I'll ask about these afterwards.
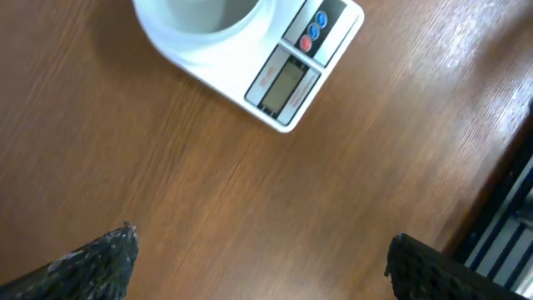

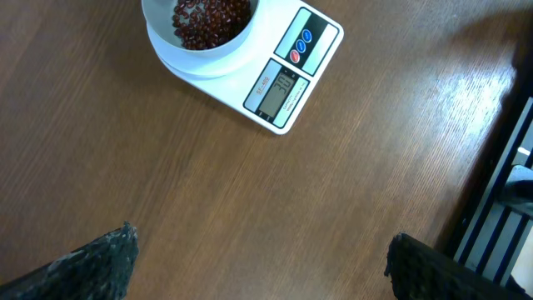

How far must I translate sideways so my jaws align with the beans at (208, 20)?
6.4 cm to the left.

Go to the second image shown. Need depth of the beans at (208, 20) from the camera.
It's 29.7 cm away.

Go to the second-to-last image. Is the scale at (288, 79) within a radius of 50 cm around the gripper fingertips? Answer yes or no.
Yes.

